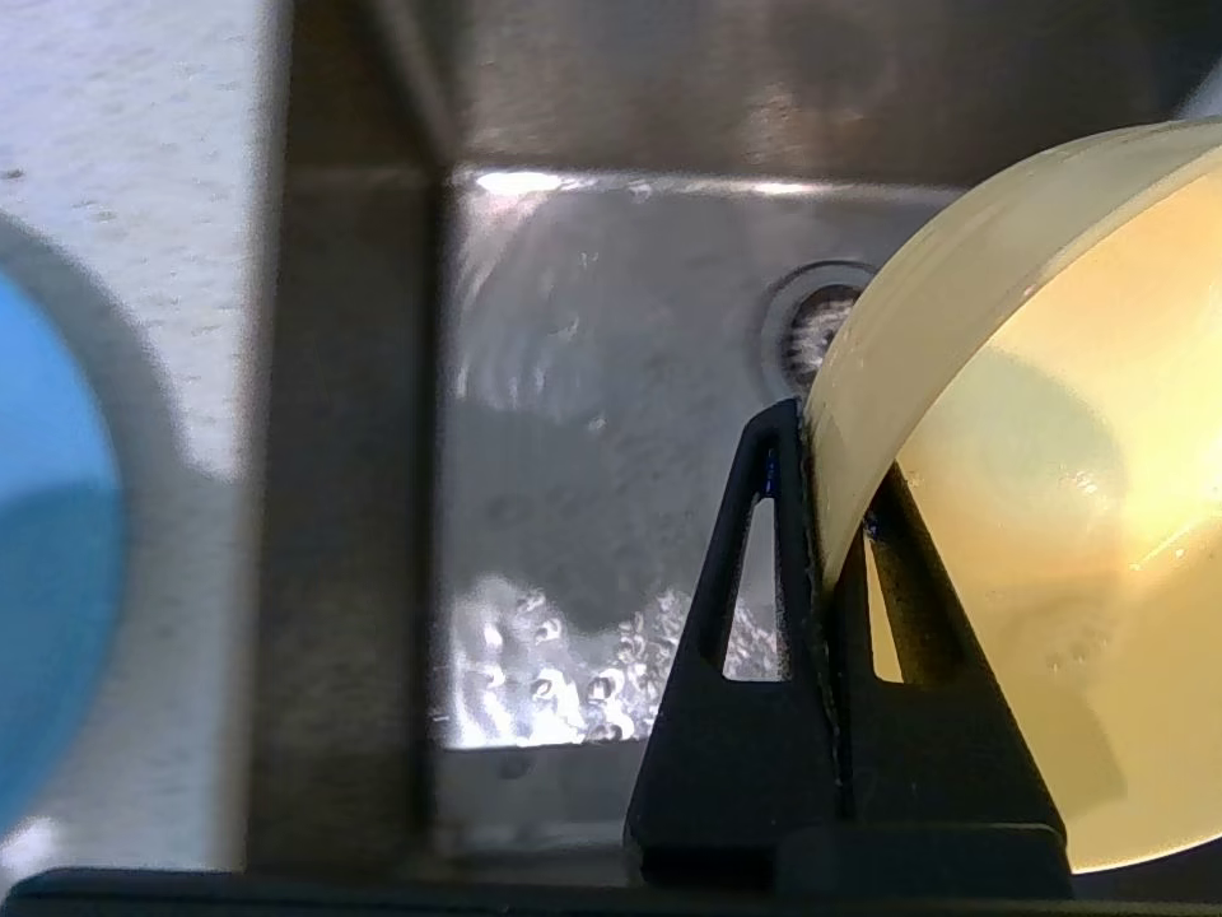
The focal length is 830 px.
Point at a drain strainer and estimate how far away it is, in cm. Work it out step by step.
Location: (814, 294)
Opposite edges: (766, 382), (834, 261)
Size in pixels = sqrt((834 - 766)^2 + (382 - 261)^2) = 139 px
Actual size ≈ 8.4 cm
Distance = focal length * actual size / size in pixels = 830 * 8.4 / 139 = 50.2 cm
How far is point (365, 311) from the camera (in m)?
0.326
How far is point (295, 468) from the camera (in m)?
0.261
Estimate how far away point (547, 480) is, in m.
0.437
